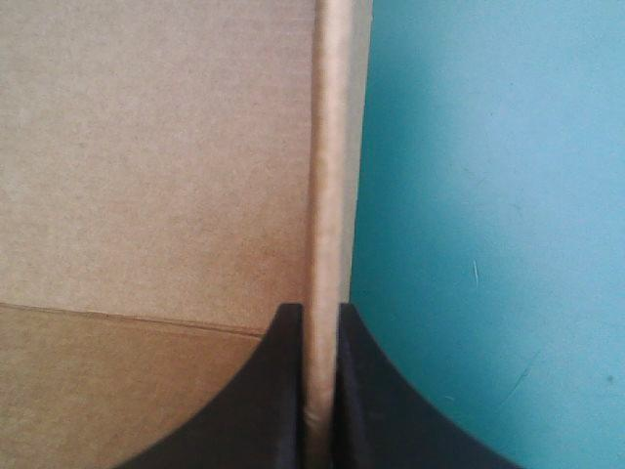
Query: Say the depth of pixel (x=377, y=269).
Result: 0.262m
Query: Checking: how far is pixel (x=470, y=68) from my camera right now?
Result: 0.251m
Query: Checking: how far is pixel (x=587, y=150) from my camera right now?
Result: 0.232m
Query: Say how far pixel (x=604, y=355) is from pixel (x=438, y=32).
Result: 0.178m
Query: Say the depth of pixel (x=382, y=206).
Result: 0.262m
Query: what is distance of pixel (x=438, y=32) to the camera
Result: 0.256m
